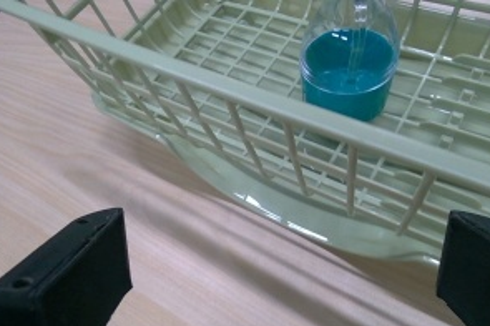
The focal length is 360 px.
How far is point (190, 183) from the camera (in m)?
0.304
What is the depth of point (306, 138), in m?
0.273
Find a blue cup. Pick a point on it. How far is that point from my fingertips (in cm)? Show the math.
Where the fingertips would meet: at (277, 220), depth ≈ 11.2 cm
Blue cup: at (346, 83), depth ≈ 22.6 cm
Ahead = object depth - fingertip depth = 22.6 - 11.2 = 11.4 cm
Right of the fingertips ≈ 5.3 cm
Down from the fingertips ≈ -7.9 cm
Straight-line distance = √(ahead² + right² + down²) = √(11.4² + 5.3² + (-7.9)²) = 14.8 cm
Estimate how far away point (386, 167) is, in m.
0.254
